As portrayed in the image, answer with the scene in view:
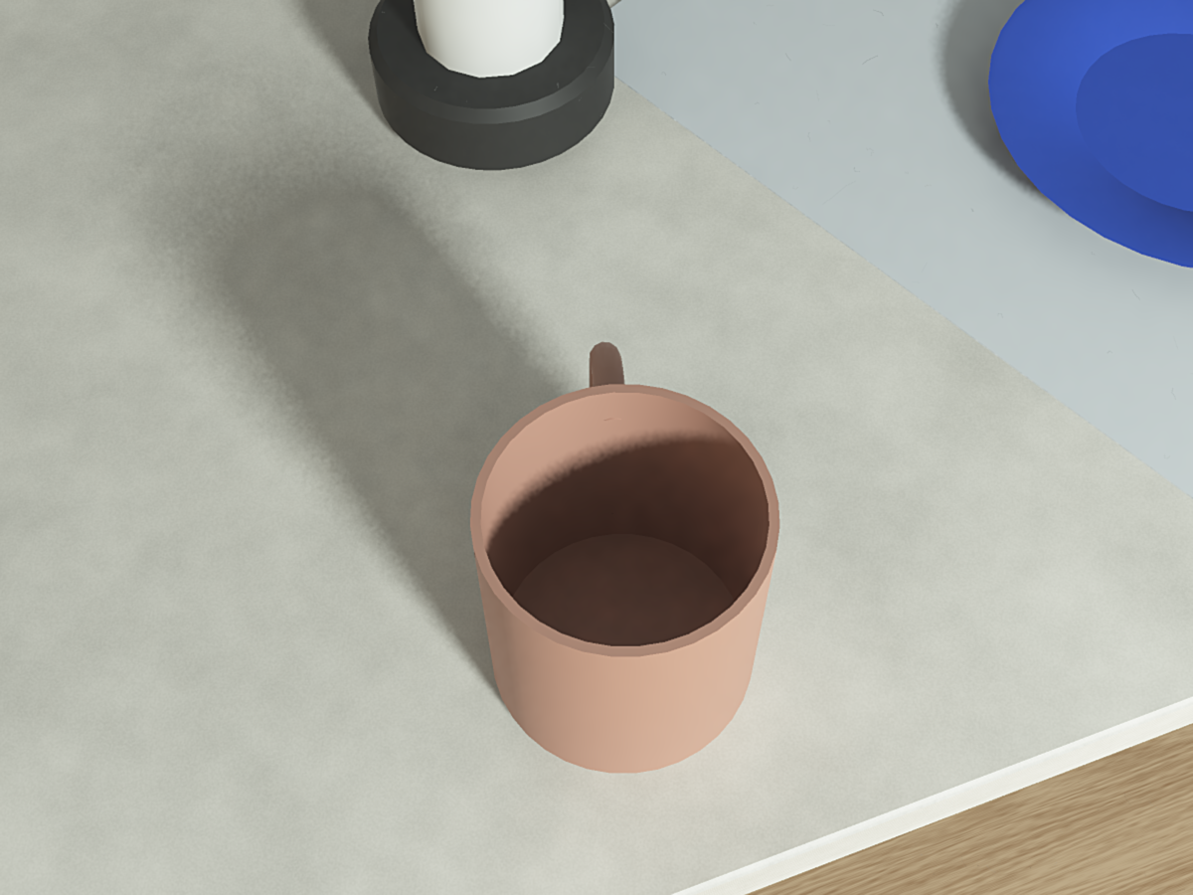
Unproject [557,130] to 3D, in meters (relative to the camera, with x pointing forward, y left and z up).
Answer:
(0.613, 0.016, 0.125)

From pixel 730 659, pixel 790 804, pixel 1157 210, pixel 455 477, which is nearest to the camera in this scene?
pixel 730 659

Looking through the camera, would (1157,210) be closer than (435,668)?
No

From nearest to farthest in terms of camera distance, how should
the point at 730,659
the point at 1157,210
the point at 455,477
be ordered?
the point at 730,659
the point at 455,477
the point at 1157,210

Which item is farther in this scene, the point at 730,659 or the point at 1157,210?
the point at 1157,210

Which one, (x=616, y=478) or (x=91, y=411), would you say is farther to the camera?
(x=91, y=411)

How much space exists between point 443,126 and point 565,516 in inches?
7.04

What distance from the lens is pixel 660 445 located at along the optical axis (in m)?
0.483

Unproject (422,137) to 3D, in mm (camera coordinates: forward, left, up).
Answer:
(617, 69, 123)

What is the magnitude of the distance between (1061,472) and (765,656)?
0.428ft

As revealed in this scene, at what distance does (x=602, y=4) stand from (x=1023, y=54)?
0.175 m

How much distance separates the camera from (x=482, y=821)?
0.490 m

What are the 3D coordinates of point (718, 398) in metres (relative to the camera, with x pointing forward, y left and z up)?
(0.571, -0.045, 0.018)

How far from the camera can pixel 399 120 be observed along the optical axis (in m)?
0.620

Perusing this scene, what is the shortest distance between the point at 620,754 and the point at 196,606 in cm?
15.7

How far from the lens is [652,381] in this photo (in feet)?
1.886

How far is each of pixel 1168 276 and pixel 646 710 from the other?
289mm

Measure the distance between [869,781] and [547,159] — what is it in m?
0.278

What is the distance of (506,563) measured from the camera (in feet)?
1.644

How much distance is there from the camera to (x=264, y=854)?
485 millimetres

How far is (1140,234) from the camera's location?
59.1 centimetres

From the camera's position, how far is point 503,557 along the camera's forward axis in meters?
0.495

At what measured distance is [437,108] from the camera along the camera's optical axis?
60.0 centimetres
